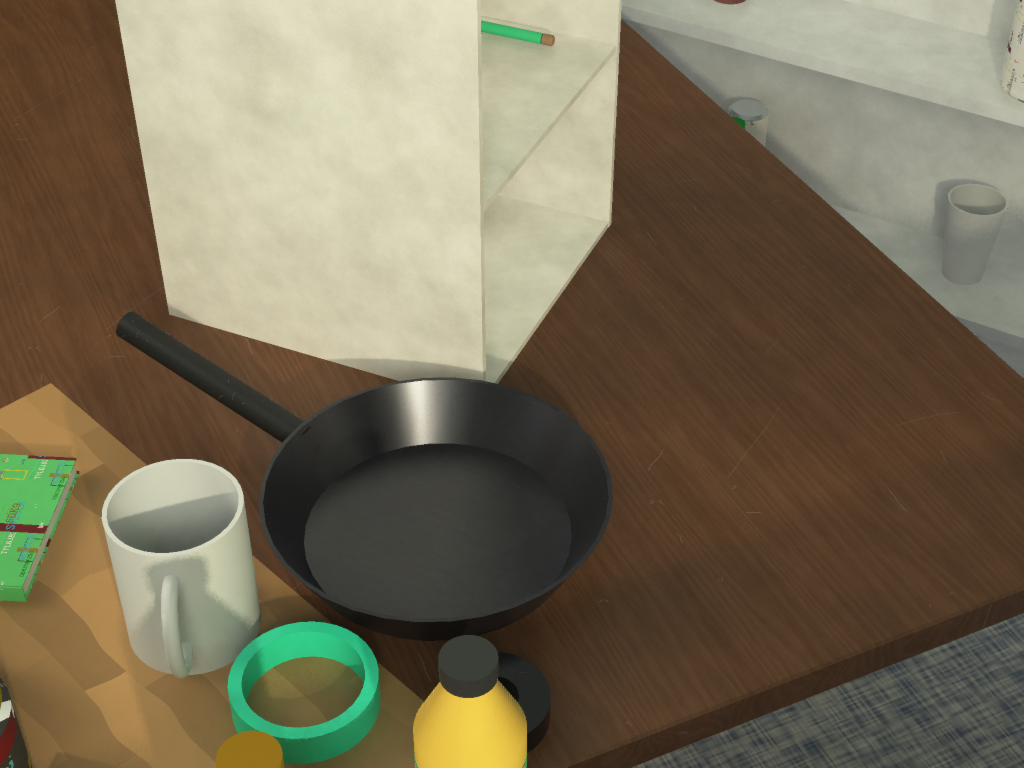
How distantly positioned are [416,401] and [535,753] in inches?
12.08

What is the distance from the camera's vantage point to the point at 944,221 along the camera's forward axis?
210.7 cm

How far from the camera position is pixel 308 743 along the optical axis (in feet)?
3.139

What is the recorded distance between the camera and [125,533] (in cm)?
102.0

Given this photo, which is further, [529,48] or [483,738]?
[529,48]

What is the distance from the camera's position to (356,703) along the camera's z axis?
3.194 feet

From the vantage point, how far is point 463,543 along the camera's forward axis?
3.631 feet

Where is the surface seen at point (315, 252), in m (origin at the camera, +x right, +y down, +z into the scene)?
(-0.148, -0.099, 1.203)

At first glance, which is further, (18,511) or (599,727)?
(18,511)

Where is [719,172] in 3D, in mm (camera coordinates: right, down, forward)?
(192, -196, 1481)

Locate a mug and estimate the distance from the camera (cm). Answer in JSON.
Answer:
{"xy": [185, 582], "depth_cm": 96.9}

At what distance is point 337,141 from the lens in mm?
1129

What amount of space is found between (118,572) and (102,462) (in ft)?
0.687

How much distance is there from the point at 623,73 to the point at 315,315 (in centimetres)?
53.4

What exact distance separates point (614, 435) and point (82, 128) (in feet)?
2.174

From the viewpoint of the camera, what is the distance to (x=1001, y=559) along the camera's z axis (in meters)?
1.100

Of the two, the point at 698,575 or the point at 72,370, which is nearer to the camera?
the point at 698,575

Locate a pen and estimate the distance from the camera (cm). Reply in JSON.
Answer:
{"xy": [517, 33], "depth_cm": 129.9}

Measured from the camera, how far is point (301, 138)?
114.1cm
